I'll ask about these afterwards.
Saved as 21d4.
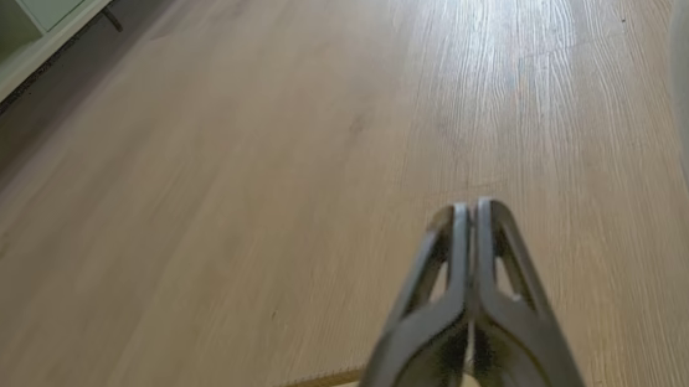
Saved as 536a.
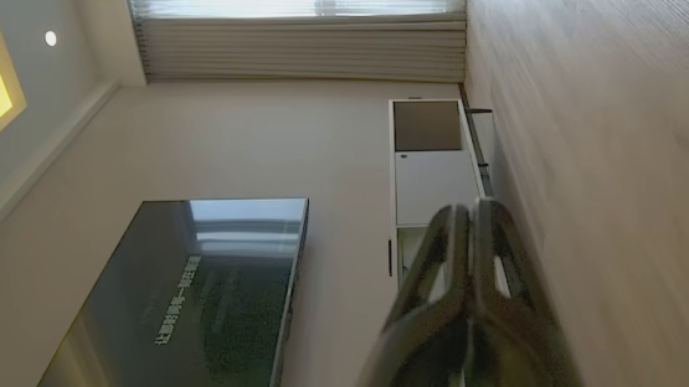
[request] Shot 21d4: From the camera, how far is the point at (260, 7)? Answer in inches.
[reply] 67.3 inches.
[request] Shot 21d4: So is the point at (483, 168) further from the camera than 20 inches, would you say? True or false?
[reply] True.
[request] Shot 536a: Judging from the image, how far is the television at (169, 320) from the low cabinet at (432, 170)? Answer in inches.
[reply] 39.8 inches.
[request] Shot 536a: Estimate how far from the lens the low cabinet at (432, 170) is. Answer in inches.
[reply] 89.7 inches.
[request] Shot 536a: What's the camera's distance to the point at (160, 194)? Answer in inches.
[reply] 117.8 inches.
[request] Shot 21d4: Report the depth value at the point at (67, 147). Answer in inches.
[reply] 59.8 inches.
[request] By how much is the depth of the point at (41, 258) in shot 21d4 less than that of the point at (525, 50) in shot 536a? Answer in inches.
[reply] 35.1 inches.
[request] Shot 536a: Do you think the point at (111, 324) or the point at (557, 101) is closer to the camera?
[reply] The point at (557, 101).
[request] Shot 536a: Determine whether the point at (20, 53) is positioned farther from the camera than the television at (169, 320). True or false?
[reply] True.
